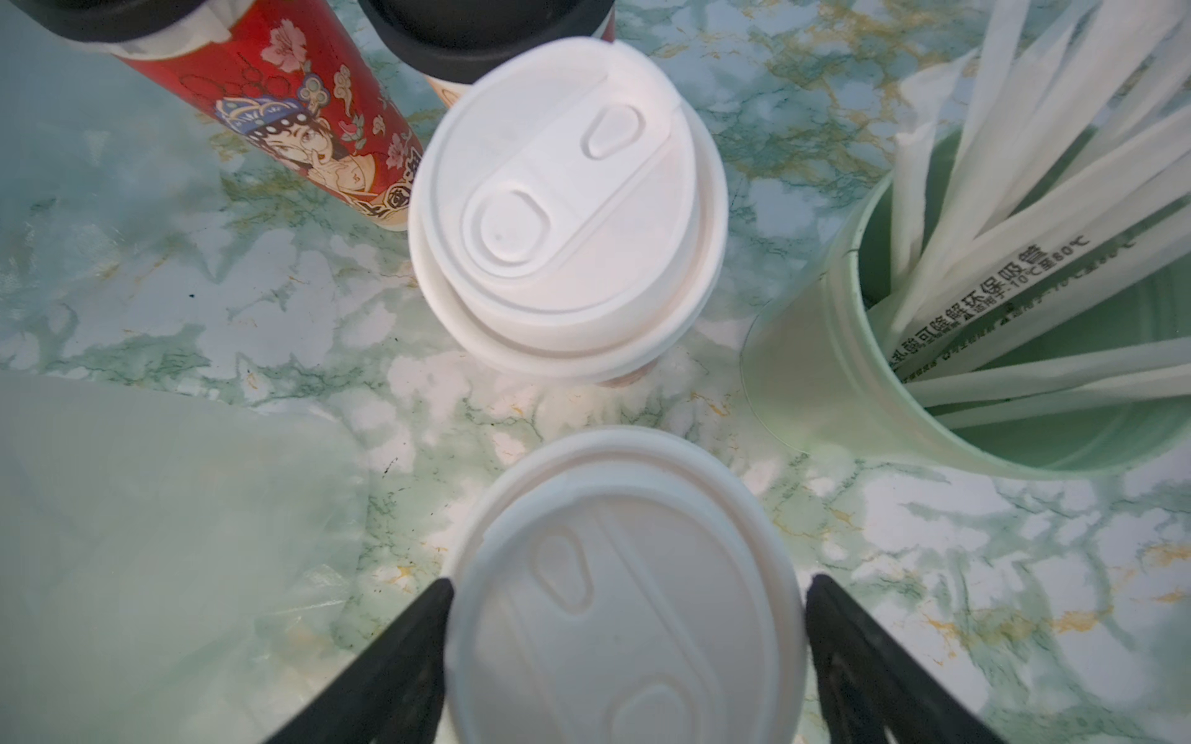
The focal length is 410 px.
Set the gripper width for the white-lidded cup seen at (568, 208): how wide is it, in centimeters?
8.4 centimeters
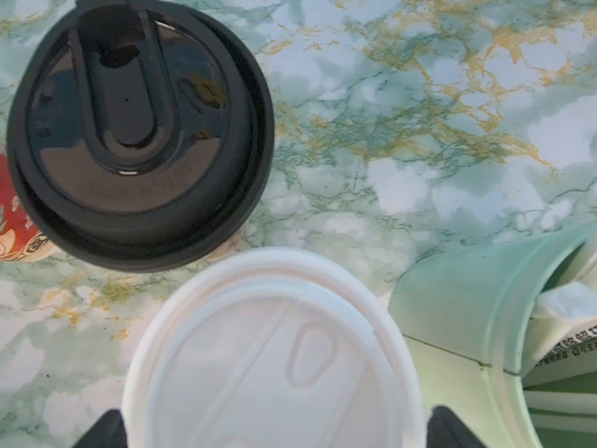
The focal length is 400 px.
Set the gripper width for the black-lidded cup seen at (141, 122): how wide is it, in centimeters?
8.2 centimeters
